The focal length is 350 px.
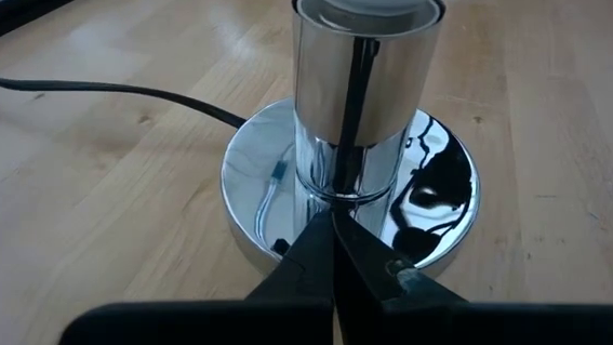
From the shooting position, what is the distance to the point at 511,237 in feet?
0.424

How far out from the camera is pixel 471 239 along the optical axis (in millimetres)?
129

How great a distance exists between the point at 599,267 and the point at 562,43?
0.546 feet

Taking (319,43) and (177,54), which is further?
(177,54)

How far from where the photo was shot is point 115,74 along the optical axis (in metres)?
0.204

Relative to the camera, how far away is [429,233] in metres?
0.115

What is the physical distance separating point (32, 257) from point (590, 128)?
24.6 cm

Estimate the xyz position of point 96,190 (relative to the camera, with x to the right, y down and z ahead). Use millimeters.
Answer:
(-87, 8, 143)

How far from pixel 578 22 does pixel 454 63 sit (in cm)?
11.2

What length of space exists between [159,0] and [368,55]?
0.270 m

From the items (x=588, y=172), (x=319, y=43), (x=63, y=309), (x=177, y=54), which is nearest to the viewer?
(x=319, y=43)

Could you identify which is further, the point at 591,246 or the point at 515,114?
the point at 515,114

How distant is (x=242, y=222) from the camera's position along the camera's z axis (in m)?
0.119

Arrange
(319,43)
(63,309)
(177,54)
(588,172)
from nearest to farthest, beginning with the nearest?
(319,43), (63,309), (588,172), (177,54)

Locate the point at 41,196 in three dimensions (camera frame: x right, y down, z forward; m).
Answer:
(-0.109, 0.010, 0.141)

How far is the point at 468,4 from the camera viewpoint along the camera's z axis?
0.856 feet

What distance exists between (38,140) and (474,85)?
22.6 cm

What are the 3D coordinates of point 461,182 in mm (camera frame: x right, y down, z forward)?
(56, 4, 129)

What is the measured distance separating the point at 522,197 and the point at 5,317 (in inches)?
7.42

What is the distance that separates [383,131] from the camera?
90 mm

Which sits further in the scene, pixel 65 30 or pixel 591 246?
pixel 65 30

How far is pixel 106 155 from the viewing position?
0.515 feet

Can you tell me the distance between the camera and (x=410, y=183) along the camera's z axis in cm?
12.7
